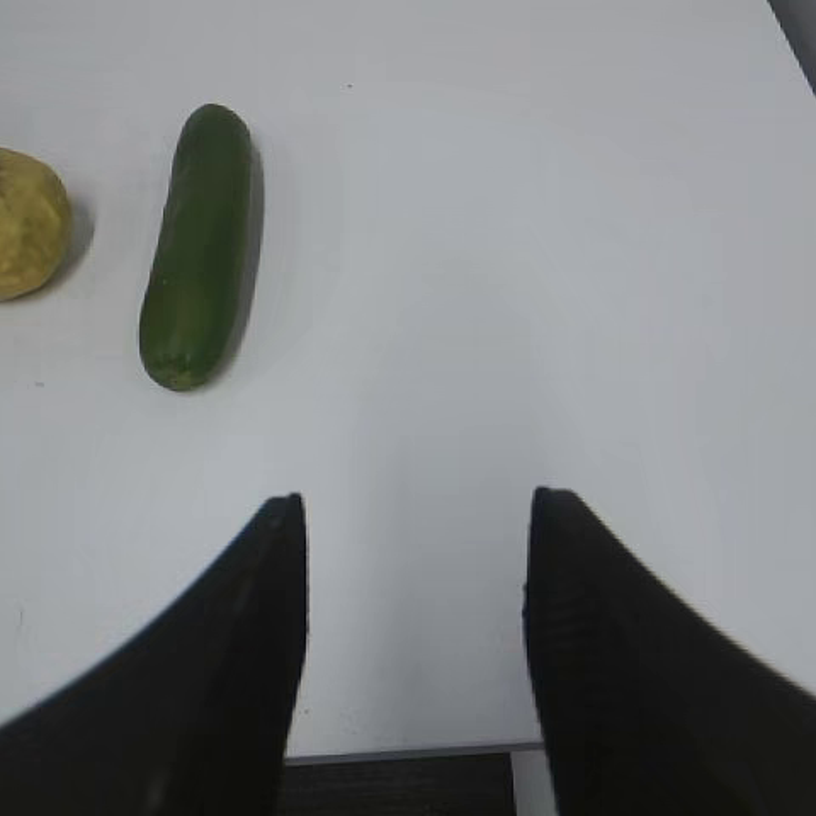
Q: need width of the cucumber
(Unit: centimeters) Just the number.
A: 4.1
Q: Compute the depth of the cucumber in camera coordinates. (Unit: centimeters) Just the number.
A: 37.8
